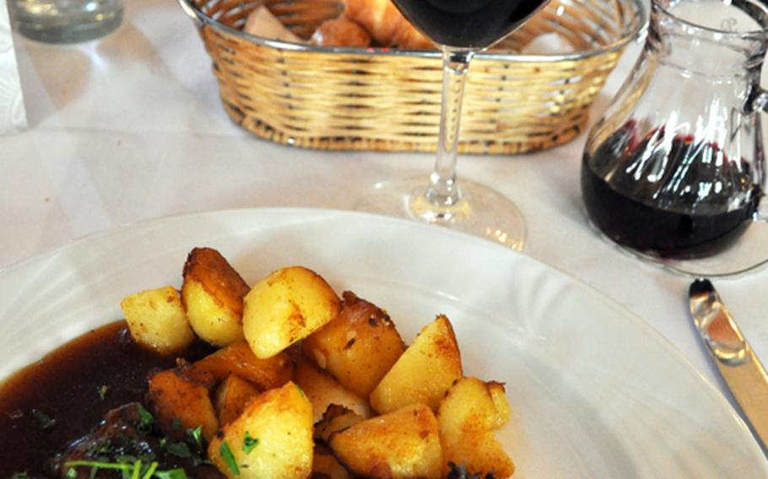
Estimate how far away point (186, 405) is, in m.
0.44
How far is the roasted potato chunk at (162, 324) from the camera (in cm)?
47.3
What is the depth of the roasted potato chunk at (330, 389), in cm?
47.2
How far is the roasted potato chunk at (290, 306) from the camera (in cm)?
45.8
